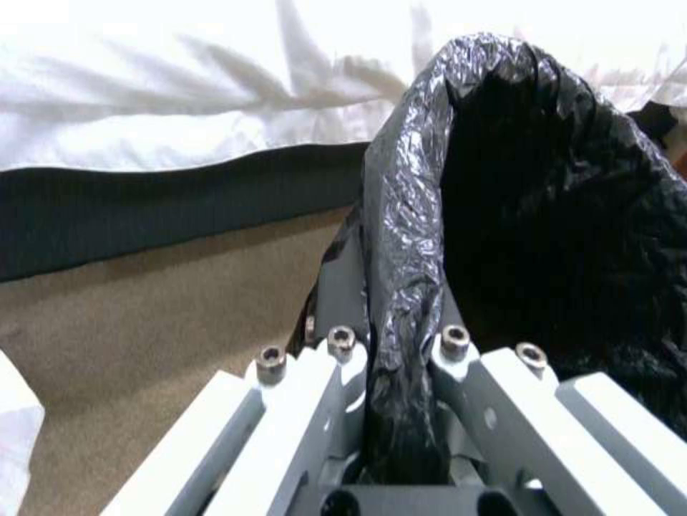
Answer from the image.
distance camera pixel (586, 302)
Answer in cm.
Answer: 22.6
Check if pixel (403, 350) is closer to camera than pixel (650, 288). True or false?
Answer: true
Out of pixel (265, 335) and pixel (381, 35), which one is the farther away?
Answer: pixel (265, 335)
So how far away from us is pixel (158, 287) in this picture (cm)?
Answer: 53.6
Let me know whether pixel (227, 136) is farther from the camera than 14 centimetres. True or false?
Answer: true
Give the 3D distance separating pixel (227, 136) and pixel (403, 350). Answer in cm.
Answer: 19.2
